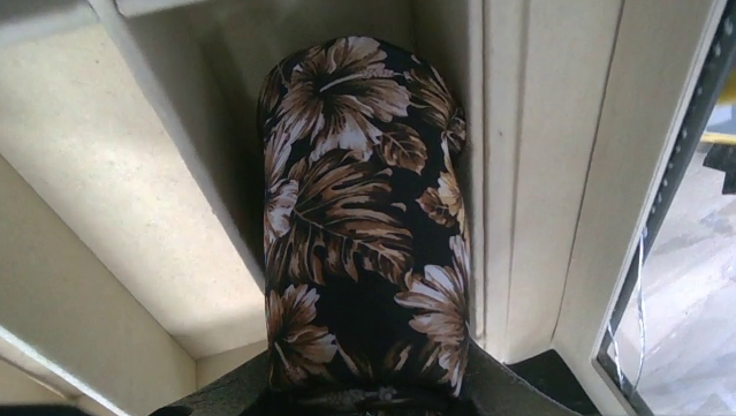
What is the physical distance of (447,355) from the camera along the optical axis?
0.279ft

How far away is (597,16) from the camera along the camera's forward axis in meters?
0.096

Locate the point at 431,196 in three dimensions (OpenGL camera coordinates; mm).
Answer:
(12, 2, -93)

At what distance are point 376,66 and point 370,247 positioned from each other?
3.7cm

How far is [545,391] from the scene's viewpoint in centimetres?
18.5

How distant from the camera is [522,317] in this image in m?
0.172

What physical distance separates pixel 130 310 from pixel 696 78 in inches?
7.11

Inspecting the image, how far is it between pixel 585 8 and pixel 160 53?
0.079 m

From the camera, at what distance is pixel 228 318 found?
0.669 feet

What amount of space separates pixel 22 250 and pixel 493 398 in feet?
0.408

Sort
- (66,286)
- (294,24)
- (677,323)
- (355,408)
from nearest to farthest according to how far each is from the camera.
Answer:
(355,408) → (294,24) → (66,286) → (677,323)

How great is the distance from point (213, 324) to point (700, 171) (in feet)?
0.732

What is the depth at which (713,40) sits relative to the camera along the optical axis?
8.5 cm

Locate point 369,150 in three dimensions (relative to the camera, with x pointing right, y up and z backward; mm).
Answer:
(0, 11, -93)

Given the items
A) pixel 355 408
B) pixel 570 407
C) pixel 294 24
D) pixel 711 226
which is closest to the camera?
pixel 355 408

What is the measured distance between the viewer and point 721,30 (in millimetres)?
82

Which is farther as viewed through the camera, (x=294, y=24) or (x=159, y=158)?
(x=159, y=158)

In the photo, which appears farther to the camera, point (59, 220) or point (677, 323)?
point (677, 323)

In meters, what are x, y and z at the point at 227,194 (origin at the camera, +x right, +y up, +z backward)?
(-0.030, 0.003, -0.109)

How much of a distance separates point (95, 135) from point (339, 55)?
0.255ft

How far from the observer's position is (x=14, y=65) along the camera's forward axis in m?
0.122

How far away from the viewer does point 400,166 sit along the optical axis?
0.304ft

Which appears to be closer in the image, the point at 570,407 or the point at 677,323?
the point at 570,407
